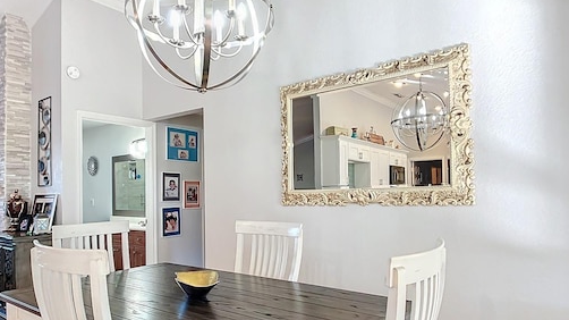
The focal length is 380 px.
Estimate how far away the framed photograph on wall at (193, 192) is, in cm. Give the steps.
Edges: (192, 180), (192, 208)
Physical span ≈ 36.5 cm
Span in pixels = 208 − 180 = 28 px
Distance = focal length × physical span ÷ span in pixels = 380 × 36.5 ÷ 28 = 495.4 cm
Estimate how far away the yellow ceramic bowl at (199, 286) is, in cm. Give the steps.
Edges: (175, 280), (218, 277)
Physical span ≈ 20.4 cm
Span in pixels = √((218 − 175)² + (280 − 277)²) = 43 px
Distance = focal length × physical span ÷ span in pixels = 380 × 20.4 ÷ 43 = 180.3 cm
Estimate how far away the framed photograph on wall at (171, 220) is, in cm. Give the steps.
Edges: (171, 207), (171, 236)
Physical span ≈ 35.6 cm
Span in pixels = 236 − 207 = 29 px
Distance = focal length × physical span ÷ span in pixels = 380 × 35.6 ÷ 29 = 466.5 cm
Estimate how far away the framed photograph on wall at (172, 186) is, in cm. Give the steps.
Edges: (171, 172), (171, 201)
Physical span ≈ 35.5 cm
Span in pixels = 201 − 172 = 29 px
Distance = focal length × physical span ÷ span in pixels = 380 × 35.5 ÷ 29 = 465.2 cm
